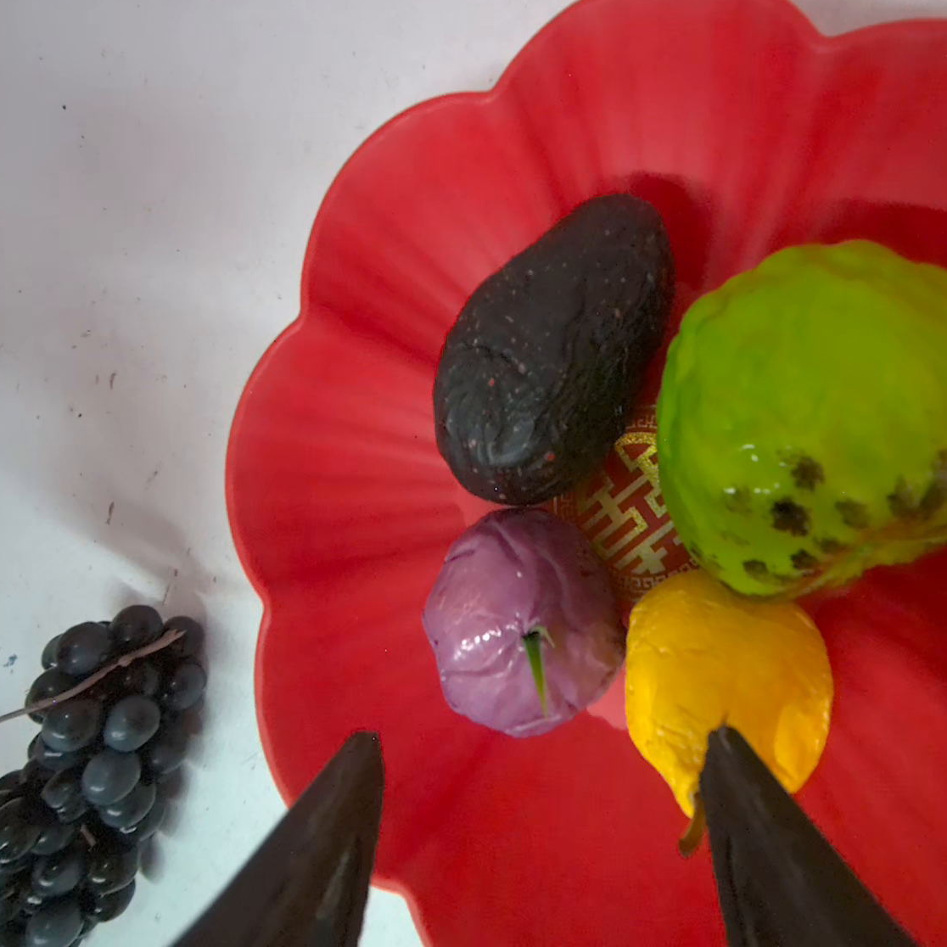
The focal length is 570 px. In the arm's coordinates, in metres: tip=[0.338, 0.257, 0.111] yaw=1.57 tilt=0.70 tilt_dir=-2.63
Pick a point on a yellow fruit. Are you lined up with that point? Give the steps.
Yellow fruit: pixel (725, 655)
Spot straight below the gripper: (621, 672)
Gap right in the image: about 0.026 m
Gap up in the image: about 0.007 m
Image right, in the arm's axes = (cos(yaw), sin(yaw)) = (cos(1.57), sin(1.57)) = (0.001, 1.000)
Image up, in the arm's axes = (-sin(yaw), cos(yaw)) = (-1.000, 0.001)
Move = gap right * image right + gap up * image up = 0.026 * (0.001, 1.000) + 0.007 * (-1.000, 0.001) = (-0.007, 0.026) m
Target = tip + move = (0.338, 0.257) + (-0.007, 0.026) = (0.331, 0.283) m
Length of the move = sqrt((-0.007)^2 + 0.026^2) = 0.027 m
Lined up (within 0.02 m)? 0.027 >= 0.02, so no
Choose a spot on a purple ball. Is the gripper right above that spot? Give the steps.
Purple ball: pixel (521, 580)
Spot straight below the gripper: (621, 672)
Gap right in the image: about -0.024 m
Gap up in the image: about 0.022 m
Image right, in the arm's axes = (cos(yaw), sin(yaw)) = (cos(1.57), sin(1.57)) = (0.001, 1.000)
Image up, in the arm's axes = (-sin(yaw), cos(yaw)) = (-1.000, 0.001)
Move = gap right * image right + gap up * image up = -0.024 * (0.001, 1.000) + 0.022 * (-1.000, 0.001) = (-0.022, -0.024) m
Target = tip + move = (0.338, 0.257) + (-0.022, -0.024) = (0.316, 0.233) m
Length of the move = sqrt((-0.022)^2 + (-0.024)^2) = 0.033 m
Lined up (within 0.02 m)? 0.033 >= 0.02, so no
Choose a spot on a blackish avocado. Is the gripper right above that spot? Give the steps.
Blackish avocado: pixel (555, 337)
Spot straight below the gripper: (621, 672)
Gap right in the image: about -0.012 m
Gap up in the image: about 0.080 m
Image right, in the arm's axes = (cos(yaw), sin(yaw)) = (cos(1.57), sin(1.57)) = (0.001, 1.000)
Image up, in the arm's axes = (-sin(yaw), cos(yaw)) = (-1.000, 0.001)
Move = gap right * image right + gap up * image up = -0.012 * (0.001, 1.000) + 0.080 * (-1.000, 0.001) = (-0.080, -0.012) m
Target = tip + move = (0.338, 0.257) + (-0.080, -0.012) = (0.258, 0.245) m
Length of the move = sqrt((-0.080)^2 + (-0.012)^2) = 0.081 m
Lined up (within 0.02 m)? 0.081 >= 0.02, so no
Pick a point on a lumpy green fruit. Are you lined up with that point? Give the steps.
Lumpy green fruit: pixel (843, 389)
Spot straight below the gripper: (621, 672)
Gap right in the image: about 0.051 m
Gap up in the image: about 0.058 m
Image right, in the arm's axes = (cos(yaw), sin(yaw)) = (cos(1.57), sin(1.57)) = (0.001, 1.000)
Image up, in the arm's axes = (-sin(yaw), cos(yaw)) = (-1.000, 0.001)
Move = gap right * image right + gap up * image up = 0.051 * (0.001, 1.000) + 0.058 * (-1.000, 0.001) = (-0.058, 0.051) m
Target = tip + move = (0.338, 0.257) + (-0.058, 0.051) = (0.280, 0.308) m
Length of the move = sqrt((-0.058)^2 + 0.051^2) = 0.077 m
Lined up (within 0.02 m)? 0.077 >= 0.02, so no
